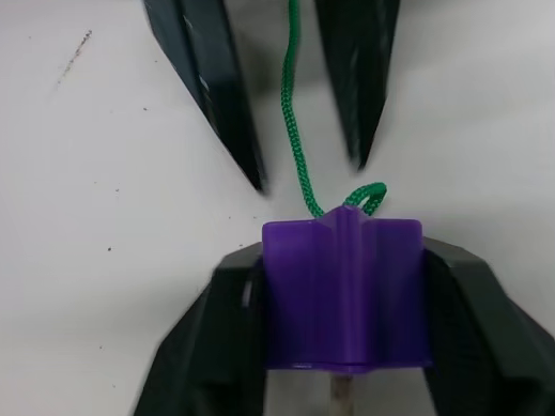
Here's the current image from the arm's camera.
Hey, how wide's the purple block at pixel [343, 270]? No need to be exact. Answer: Around 0.03 m
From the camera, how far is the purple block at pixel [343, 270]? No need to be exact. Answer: Around 0.07 m
